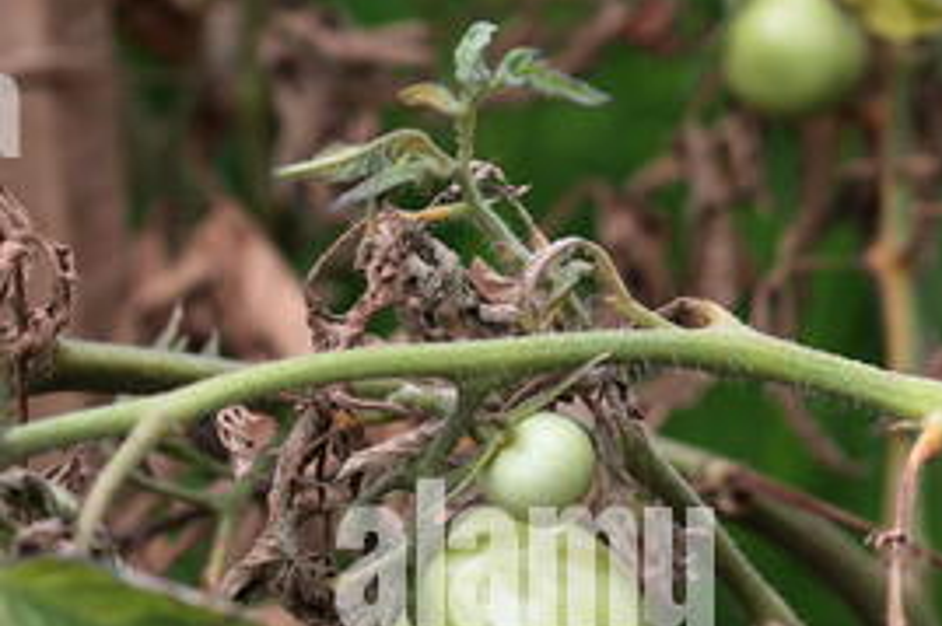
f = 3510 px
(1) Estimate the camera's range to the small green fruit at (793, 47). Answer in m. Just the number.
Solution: 1.112
